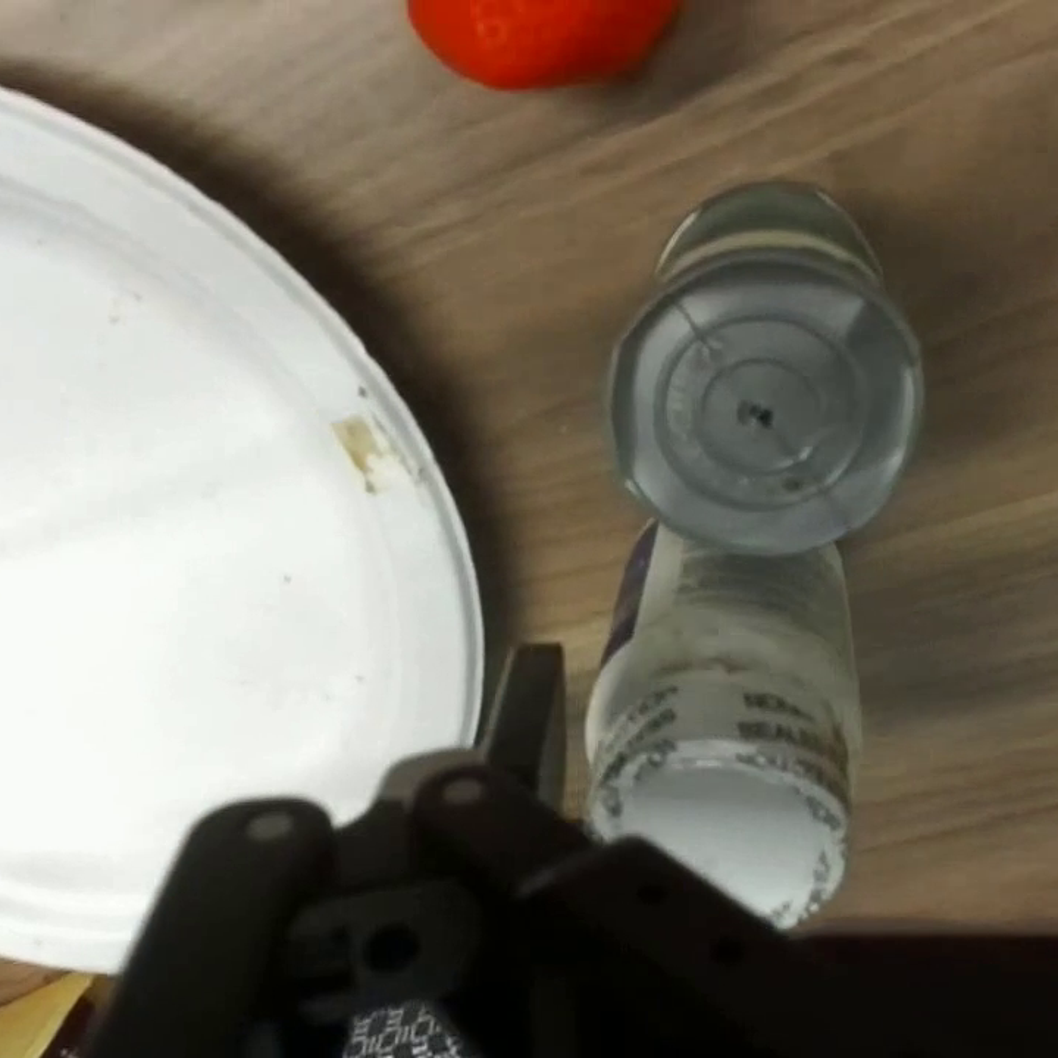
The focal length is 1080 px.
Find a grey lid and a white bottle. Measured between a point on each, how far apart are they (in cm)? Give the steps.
Grey lid: pixel (769, 357), depth ~ 14.7 cm
White bottle: pixel (723, 732), depth ~ 15.4 cm
Offset across the image ~ 5.3 cm
Depth offset = 15.4 - 14.7 = 0.7 cm
Distance = sqrt(offset across the image**2 + depth offset**2) = sqrt(5.3**2 + 0.7**2) = 5.3 cm
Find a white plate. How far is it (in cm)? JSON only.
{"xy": [96, 592], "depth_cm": 25.2}
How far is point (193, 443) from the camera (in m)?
0.232
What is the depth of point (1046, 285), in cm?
20.1
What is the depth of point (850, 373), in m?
0.147
